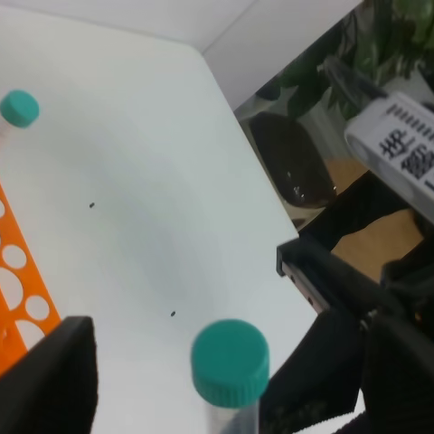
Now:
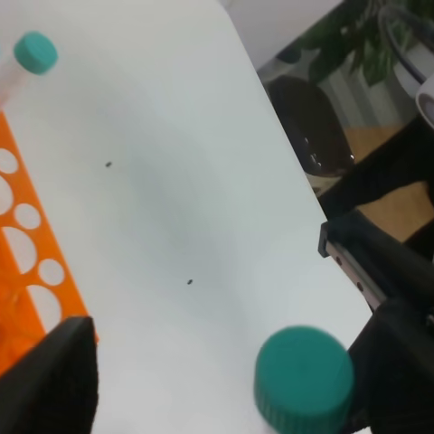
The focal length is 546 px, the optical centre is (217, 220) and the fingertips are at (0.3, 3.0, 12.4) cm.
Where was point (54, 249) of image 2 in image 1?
[40, 286]
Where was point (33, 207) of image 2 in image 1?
[20, 248]
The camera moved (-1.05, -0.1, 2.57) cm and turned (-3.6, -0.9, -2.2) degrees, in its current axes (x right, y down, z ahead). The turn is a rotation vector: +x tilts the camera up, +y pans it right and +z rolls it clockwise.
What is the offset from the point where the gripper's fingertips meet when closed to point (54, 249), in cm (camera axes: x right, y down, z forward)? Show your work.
Match in image 1: (40, 286)
Lens distortion: small
With the camera's turn undone = (40, 286) rotated by (3.6, 0.9, 2.2) degrees = (49, 245)
Parallax in x = 49 - 54 = -5 px, too small to triangulate
Depth ~ 35.1 cm
Right of the camera = (x - centre x) * depth / focal length = (54 - 217) * 35.1 / 546 = -10.5 cm
Down from the camera = (y - centre y) * depth / focal length = (249 - 220) * 35.1 / 546 = 1.9 cm
Offset = (right, down, depth) - fingertips = (-10.5, 1.9, 35.1) - (0.3, 3.0, 12.4) = (-10.8, -1.1, 22.7) cm
Between the fingers? no
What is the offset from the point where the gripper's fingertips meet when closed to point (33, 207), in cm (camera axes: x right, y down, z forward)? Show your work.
Match in image 1: (20, 248)
Lens distortion: small
With the camera's turn undone = (20, 248) rotated by (3.6, 0.9, 2.2) degrees = (30, 206)
Parallax in x = 30 - 33 = -3 px, too small to triangulate
Depth ~ 35.5 cm
Right of the camera ~ -11.8 cm
Down from the camera ~ -0.8 cm
Offset = (right, down, depth) - fingertips = (-11.8, -0.8, 35.5) - (0.3, 3.0, 12.4) = (-12.1, -3.8, 23.1) cm
Between the fingers? no
